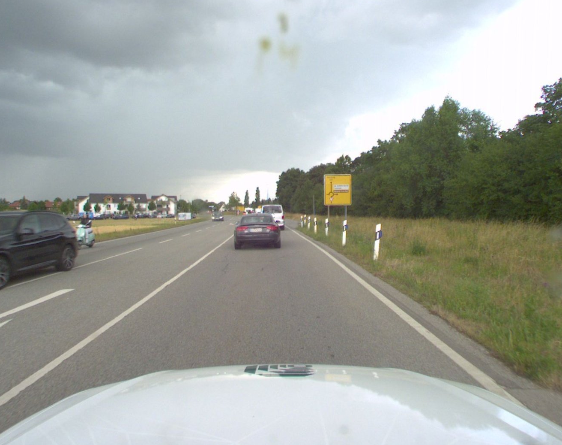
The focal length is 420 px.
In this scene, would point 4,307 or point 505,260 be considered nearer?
point 4,307

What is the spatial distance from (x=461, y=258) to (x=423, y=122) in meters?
24.8

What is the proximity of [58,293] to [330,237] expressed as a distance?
13763mm

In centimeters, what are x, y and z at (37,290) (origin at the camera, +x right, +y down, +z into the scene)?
(-503, 138, 850)

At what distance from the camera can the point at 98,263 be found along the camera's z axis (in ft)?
42.8

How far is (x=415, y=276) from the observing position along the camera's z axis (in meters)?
9.20

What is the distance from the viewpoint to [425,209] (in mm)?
34494

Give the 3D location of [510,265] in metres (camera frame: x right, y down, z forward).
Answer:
(5.33, 0.97, 9.82)

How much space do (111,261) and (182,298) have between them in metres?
6.99

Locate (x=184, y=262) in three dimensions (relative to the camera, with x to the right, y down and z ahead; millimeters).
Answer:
(-2940, 1189, 12620)

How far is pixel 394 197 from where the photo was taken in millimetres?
41825

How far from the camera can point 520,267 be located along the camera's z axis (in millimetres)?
9922

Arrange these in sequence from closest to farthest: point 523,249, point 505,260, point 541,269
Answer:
1. point 541,269
2. point 505,260
3. point 523,249

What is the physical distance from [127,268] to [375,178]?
133 ft

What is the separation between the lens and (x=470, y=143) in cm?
3144

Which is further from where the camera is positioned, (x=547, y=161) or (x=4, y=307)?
(x=547, y=161)

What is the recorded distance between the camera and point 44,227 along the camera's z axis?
36.9ft

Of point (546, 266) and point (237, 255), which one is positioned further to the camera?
point (237, 255)

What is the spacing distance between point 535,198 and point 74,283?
825 inches

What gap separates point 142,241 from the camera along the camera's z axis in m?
23.5

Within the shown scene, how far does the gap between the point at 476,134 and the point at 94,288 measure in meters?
31.2

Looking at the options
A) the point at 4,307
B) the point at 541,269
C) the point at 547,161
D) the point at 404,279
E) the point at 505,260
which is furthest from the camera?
the point at 547,161

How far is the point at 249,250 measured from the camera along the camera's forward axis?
1580 centimetres
